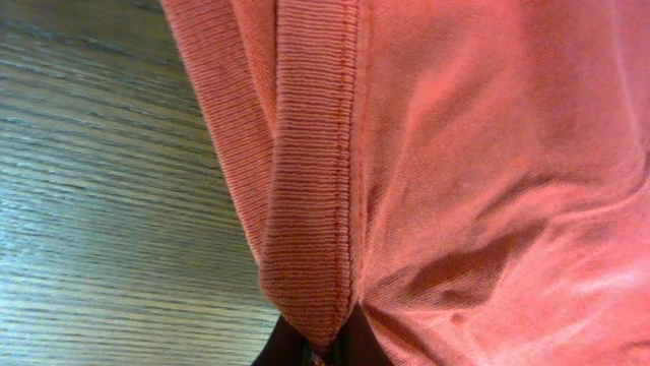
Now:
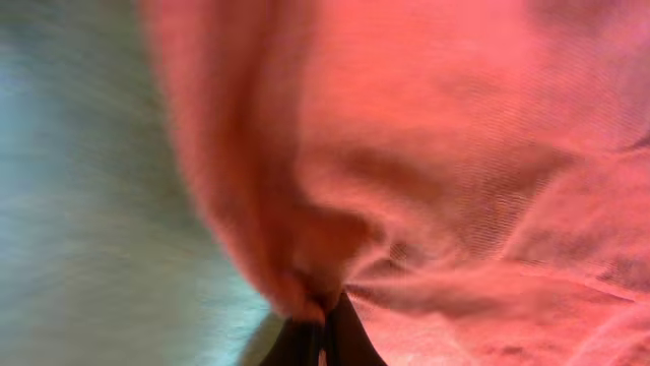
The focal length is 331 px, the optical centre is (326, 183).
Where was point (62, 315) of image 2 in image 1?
out of view
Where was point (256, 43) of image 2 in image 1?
out of view
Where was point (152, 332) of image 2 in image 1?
out of view
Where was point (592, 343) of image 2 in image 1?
out of view
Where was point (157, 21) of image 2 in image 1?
out of view
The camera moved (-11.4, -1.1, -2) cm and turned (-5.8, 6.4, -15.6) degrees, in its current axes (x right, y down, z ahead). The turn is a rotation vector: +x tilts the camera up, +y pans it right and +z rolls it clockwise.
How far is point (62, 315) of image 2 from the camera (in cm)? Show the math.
Match in image 1: out of view, so can't triangulate
Depth: about 8.3 cm
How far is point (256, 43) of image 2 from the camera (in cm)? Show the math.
Match in image 1: out of view, so can't triangulate
Depth: about 6.5 cm
